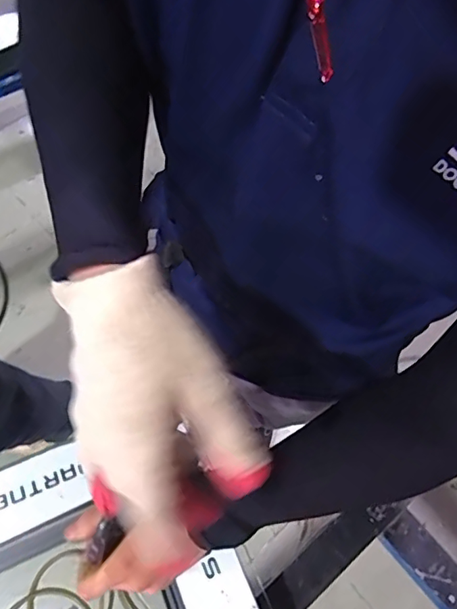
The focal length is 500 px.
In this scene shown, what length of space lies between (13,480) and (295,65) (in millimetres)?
468

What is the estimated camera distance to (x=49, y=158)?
0.332m

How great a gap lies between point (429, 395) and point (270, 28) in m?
0.262

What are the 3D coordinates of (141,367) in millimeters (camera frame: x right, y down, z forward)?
(-47, 34, 268)

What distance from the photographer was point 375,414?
0.381m

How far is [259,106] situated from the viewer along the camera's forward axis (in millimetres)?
255

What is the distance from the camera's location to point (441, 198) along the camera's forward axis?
0.230 m

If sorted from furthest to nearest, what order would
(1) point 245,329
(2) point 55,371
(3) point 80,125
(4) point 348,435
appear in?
1. (2) point 55,371
2. (1) point 245,329
3. (4) point 348,435
4. (3) point 80,125

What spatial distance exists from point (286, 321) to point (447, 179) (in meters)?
0.223

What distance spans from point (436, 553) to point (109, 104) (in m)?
0.545

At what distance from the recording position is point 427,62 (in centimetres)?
20.1

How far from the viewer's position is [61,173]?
32.9 cm

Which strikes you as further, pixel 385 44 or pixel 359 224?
pixel 359 224

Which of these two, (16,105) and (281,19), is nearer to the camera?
(281,19)

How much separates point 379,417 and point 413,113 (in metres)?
0.237

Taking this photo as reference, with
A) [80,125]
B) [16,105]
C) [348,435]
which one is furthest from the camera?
[16,105]

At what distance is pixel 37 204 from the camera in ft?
5.402

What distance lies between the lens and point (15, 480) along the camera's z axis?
1.645 feet

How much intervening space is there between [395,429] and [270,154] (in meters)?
0.217

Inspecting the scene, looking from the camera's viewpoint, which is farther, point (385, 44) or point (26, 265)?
point (26, 265)

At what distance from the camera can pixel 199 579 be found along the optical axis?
0.479 meters

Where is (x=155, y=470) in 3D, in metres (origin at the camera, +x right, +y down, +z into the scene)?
(-0.039, 0.088, 0.265)

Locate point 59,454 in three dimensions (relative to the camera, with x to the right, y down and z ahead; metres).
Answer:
(-0.174, 0.155, 0.514)
